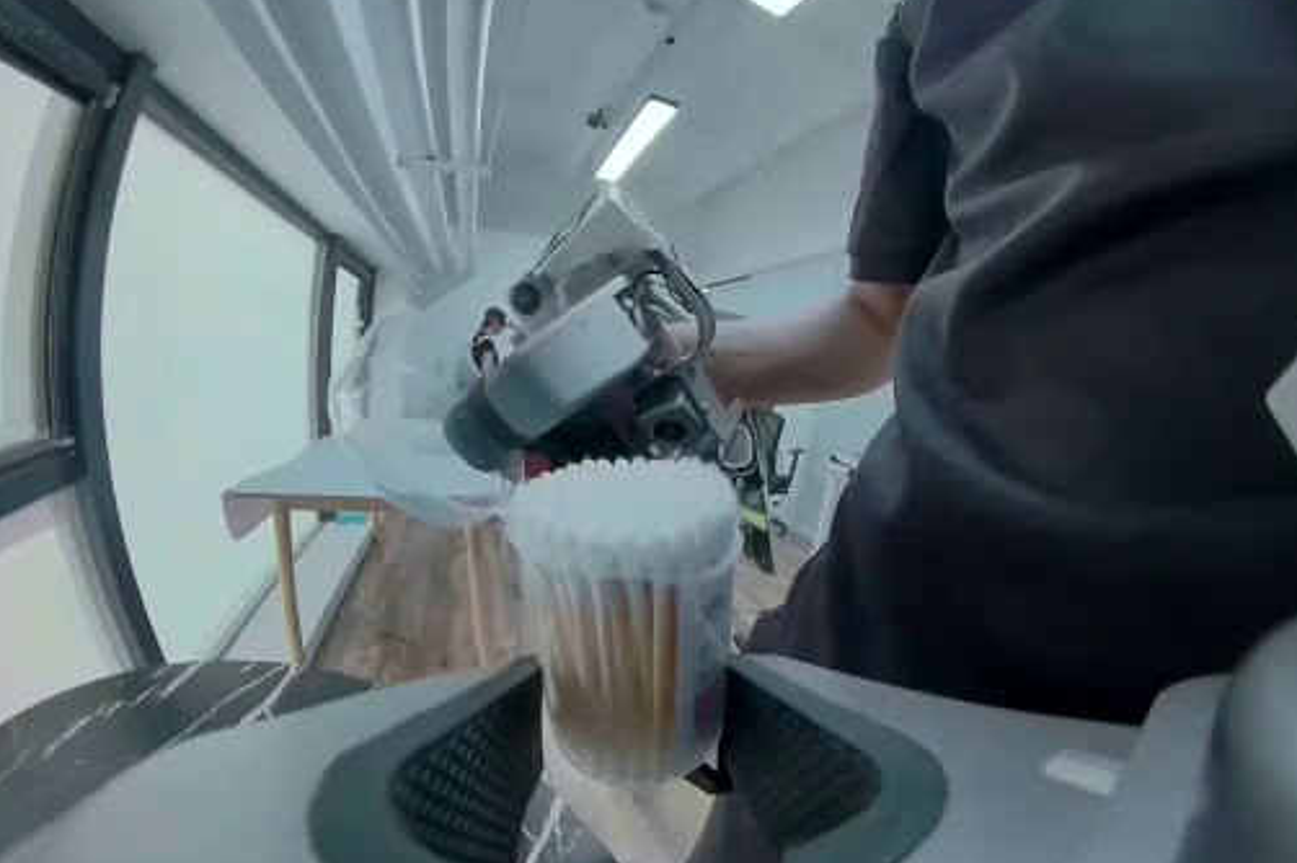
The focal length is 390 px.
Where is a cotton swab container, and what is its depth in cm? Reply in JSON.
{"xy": [623, 546], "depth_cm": 6.7}
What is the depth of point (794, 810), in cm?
6.1
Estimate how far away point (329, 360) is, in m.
1.957
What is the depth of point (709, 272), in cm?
437.0
